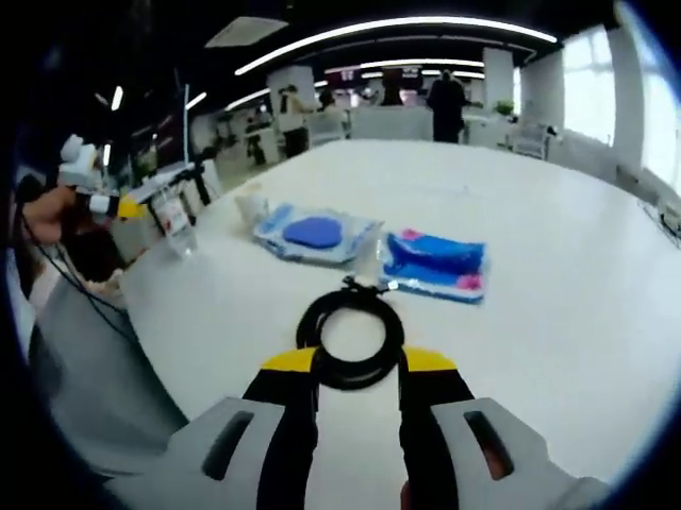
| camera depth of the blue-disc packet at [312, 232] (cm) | 36 |
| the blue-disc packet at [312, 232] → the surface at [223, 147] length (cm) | 515 |
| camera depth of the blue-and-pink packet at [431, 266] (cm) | 26 |
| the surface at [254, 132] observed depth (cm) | 378 |
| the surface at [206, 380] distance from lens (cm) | 17 |
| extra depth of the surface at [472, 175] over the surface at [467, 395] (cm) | 47 |
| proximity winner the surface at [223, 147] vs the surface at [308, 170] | surface at [308, 170] |
